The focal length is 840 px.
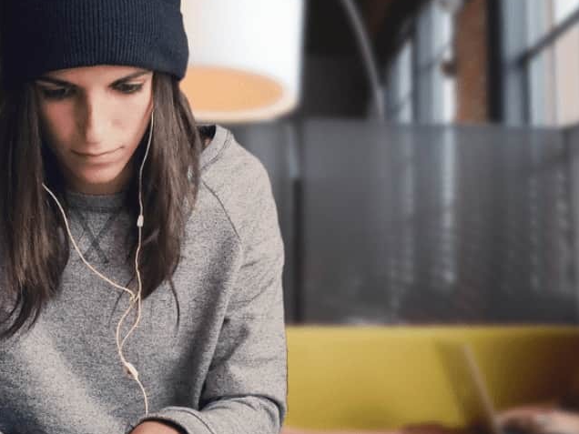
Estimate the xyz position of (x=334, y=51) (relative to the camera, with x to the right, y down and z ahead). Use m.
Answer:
(0.48, -1.77, 8.98)

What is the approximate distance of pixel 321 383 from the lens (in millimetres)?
1853

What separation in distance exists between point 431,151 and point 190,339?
1.40 m

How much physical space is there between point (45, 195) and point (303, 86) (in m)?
8.19

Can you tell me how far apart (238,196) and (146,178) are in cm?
11

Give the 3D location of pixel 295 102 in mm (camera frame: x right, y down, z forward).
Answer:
(16, -299, 2189)

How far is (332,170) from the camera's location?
2179mm

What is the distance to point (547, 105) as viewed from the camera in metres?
3.20

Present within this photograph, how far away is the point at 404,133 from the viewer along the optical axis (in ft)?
7.25

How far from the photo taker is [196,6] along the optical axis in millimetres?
1725

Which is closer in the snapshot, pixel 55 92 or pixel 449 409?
pixel 55 92

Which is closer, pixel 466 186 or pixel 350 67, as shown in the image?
pixel 466 186

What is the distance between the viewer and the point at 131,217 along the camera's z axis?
94 centimetres

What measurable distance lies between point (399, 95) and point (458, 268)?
4.15 metres

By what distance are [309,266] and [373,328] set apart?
0.25 meters

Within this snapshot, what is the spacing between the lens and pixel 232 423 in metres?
0.81

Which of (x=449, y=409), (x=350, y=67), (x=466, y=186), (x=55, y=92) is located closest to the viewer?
(x=55, y=92)

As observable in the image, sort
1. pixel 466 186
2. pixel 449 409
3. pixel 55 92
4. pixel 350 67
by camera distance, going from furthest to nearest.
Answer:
pixel 350 67, pixel 466 186, pixel 449 409, pixel 55 92

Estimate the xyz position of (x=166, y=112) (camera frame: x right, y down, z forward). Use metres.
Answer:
(-0.13, -0.11, 0.90)

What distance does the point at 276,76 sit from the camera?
1880 mm

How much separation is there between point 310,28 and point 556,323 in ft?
22.3

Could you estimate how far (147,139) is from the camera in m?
0.91

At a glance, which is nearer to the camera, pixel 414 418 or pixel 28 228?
pixel 28 228
